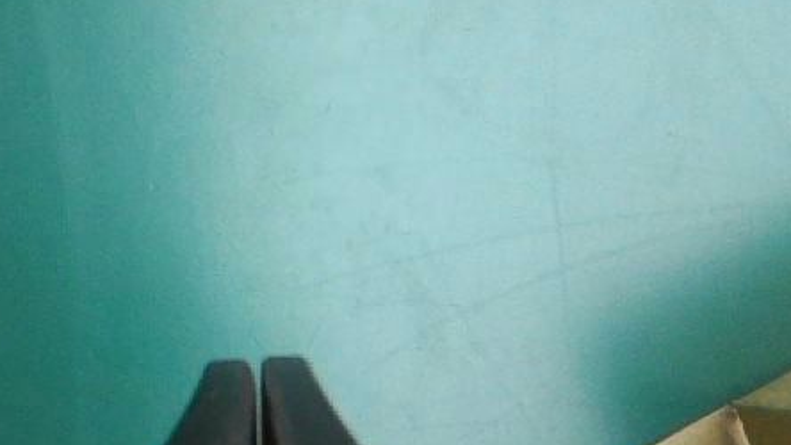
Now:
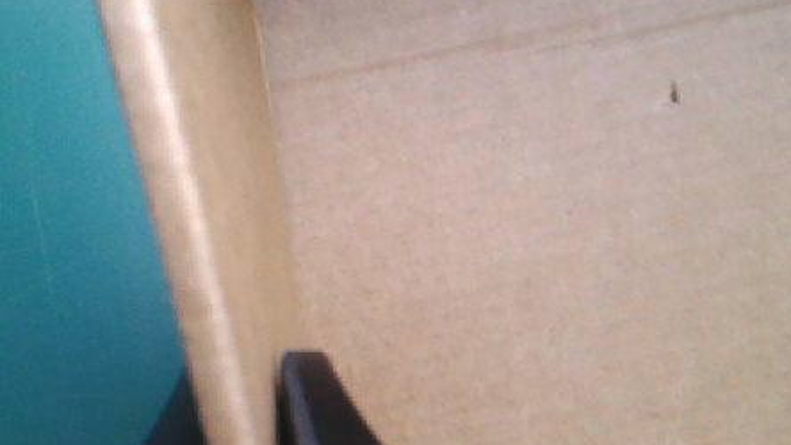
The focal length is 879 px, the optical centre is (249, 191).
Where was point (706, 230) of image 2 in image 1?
out of view
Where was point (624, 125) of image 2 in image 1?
out of view
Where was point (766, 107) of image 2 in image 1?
out of view
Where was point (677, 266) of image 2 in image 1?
out of view
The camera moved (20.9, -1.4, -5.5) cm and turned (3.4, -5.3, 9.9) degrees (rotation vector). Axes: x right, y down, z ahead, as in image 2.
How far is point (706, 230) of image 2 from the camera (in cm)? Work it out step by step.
Match in image 1: out of view, so can't triangulate
Depth ~ 19.8 cm
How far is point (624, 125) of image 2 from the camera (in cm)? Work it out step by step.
Match in image 1: out of view, so can't triangulate
Depth ~ 19.5 cm
